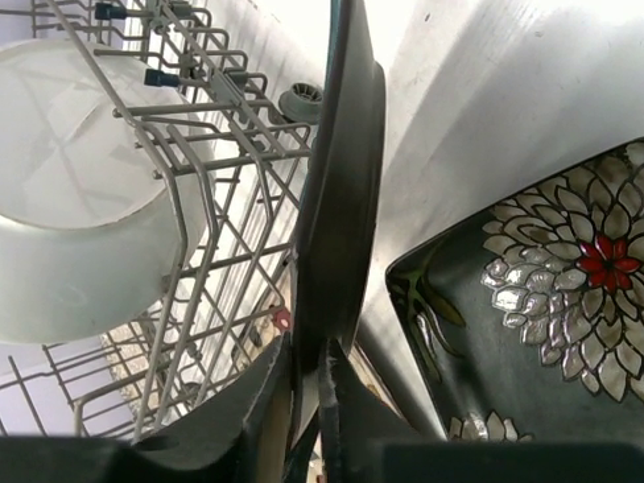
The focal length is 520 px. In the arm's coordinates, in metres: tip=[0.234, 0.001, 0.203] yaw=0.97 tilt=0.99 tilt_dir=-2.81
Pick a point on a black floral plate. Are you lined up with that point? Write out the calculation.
Black floral plate: at (578, 312)
Spot straight below the gripper: (305, 345)
Offset right in the picture ≈ -0.002 m
Offset up in the picture ≈ -0.039 m, after correcting for the viewing angle (in raw pixels, the point is above the landing spot)
Picture right, in the arm's axes = (cos(yaw), sin(yaw)) = (cos(0.97), sin(0.97)) = (0.565, 0.825)
Picture up, in the arm's axes = (-sin(yaw), cos(yaw)) = (-0.825, 0.565)
Move = offset right · picture right + offset up · picture up = -0.002 · (0.565, 0.825) + (-0.039) · (-0.825, 0.565) = (0.031, -0.024) m
New position = tip + move = (0.234, 0.001) + (0.031, -0.024) = (0.265, -0.023) m
Length of the move = √(0.031² + (-0.024)²) = 0.039 m
Lined up (within 0.02 m)? 0.039 ≥ 0.02, so no
